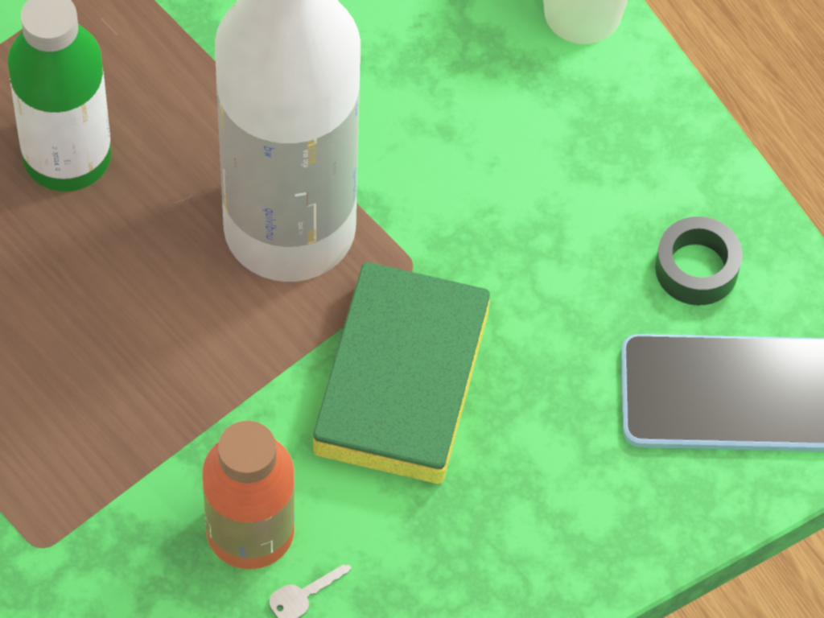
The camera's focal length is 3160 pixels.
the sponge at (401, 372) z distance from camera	1.74 m
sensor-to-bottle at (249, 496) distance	1.64 m
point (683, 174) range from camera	1.84 m
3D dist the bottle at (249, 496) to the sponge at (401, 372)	0.14 m
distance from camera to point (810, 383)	1.76 m
